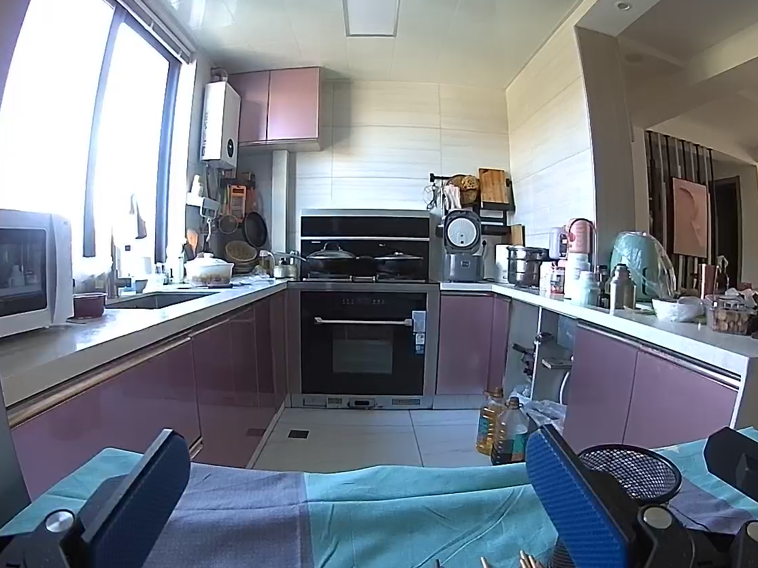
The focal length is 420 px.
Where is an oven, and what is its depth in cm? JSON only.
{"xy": [365, 338], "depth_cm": 229.2}
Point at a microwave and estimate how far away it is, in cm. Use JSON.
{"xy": [29, 243], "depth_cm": 62.7}
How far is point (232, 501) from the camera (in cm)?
29.1
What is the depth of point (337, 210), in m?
2.598
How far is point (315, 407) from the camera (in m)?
2.355
